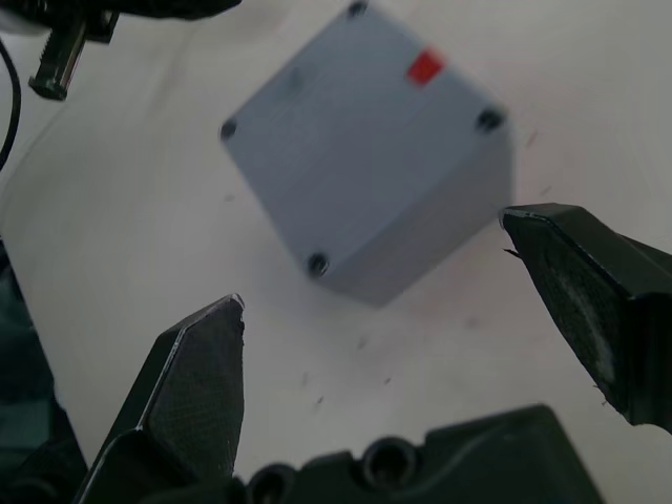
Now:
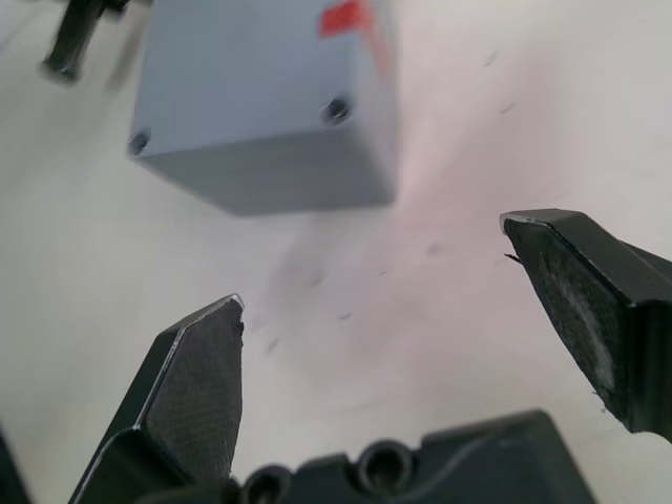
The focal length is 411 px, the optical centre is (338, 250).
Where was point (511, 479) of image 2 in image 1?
on the gripper
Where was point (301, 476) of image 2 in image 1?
on the gripper
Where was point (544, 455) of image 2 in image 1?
on the gripper
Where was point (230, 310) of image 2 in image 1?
on the gripper
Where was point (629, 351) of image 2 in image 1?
on the gripper
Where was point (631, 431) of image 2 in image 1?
on the gripper
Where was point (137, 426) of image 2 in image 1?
on the gripper
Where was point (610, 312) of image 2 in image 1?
on the gripper
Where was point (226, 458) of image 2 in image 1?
on the gripper
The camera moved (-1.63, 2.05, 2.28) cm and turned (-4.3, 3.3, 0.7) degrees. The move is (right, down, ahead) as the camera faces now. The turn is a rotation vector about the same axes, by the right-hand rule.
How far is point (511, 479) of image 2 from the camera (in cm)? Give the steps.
Match in image 1: it moves with the camera, so can't triangulate
Depth by eye: about 4.4 cm
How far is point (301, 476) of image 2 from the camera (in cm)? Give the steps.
Match in image 1: it moves with the camera, so can't triangulate
Depth by eye: about 5.7 cm
